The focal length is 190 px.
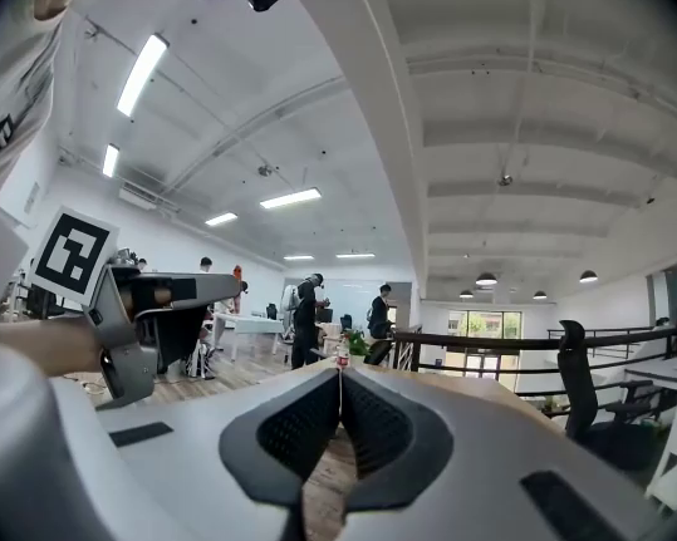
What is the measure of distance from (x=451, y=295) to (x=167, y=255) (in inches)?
384.53

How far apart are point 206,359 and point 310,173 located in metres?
3.63

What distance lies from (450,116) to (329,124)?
1681 mm

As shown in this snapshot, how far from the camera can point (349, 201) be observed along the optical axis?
433.8 centimetres

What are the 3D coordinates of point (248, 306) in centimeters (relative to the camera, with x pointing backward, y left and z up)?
(-626.2, 319.4, -127.5)

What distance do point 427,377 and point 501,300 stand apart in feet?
24.12

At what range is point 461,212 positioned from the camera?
3966 millimetres

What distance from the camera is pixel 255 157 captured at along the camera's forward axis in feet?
10.24

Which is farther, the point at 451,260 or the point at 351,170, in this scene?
the point at 451,260

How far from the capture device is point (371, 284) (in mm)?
6524

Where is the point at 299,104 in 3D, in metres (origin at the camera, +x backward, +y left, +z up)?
(-1.921, 0.481, 2.068)

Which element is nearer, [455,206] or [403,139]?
[403,139]

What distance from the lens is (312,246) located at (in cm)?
723.0

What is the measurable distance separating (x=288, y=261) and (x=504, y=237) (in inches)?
279.42

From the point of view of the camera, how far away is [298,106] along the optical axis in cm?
193.5

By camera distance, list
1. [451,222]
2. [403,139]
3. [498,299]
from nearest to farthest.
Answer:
1. [403,139]
2. [451,222]
3. [498,299]

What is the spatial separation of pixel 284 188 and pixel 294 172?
0.67 m

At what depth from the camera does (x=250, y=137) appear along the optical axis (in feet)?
7.77

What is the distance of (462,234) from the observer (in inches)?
179.69

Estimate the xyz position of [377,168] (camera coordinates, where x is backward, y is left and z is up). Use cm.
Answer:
(-319.9, -70.4, 185.3)

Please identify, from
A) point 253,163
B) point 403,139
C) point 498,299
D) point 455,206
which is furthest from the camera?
point 498,299

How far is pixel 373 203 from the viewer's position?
4.31 metres

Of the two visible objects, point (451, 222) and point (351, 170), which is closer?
point (351, 170)
